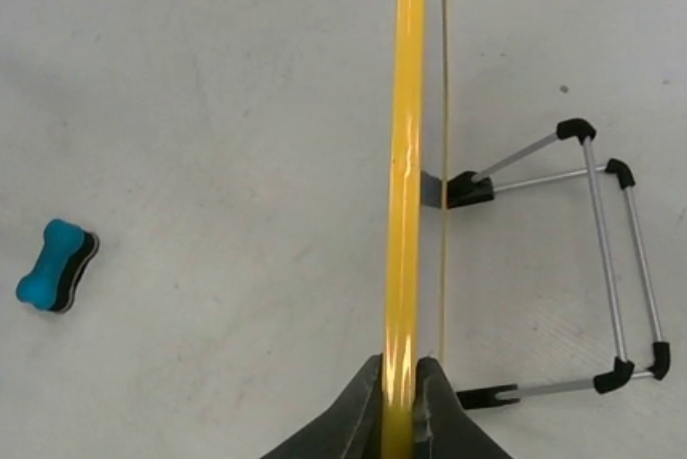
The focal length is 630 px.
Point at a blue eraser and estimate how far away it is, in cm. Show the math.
Pixel: (69, 248)
Edges: (37, 309), (78, 226)
Size in the image = √((78 - 37)² + (309 - 226)²) = 93 px
True size ≈ 7.3 cm
Depth = focal length · true size / size in the image = 630 · 7.3 / 93 = 49.5 cm
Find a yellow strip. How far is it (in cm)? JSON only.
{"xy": [406, 120], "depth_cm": 12.7}
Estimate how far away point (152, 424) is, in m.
0.481
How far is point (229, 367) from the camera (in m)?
0.478
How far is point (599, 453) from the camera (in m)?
0.425
